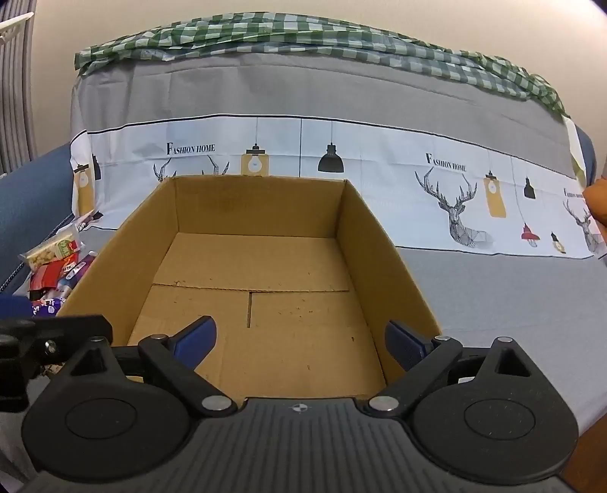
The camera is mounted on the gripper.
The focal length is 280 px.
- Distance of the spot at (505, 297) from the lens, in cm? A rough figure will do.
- In camera coordinates, the spot at (505, 297) has a depth of 41 cm.
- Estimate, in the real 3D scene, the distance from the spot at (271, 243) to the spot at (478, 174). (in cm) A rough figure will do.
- The straight-line distance between the spot at (271, 243) and the spot at (478, 174) is 58 cm.
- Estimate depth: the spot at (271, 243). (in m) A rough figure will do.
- The estimated depth of the spot at (271, 243) from the camera is 0.45 m.
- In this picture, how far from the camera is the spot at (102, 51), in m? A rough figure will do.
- The z-distance from the camera to the spot at (102, 51) is 0.42 m.
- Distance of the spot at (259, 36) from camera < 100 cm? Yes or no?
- yes
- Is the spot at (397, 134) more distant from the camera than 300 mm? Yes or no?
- yes
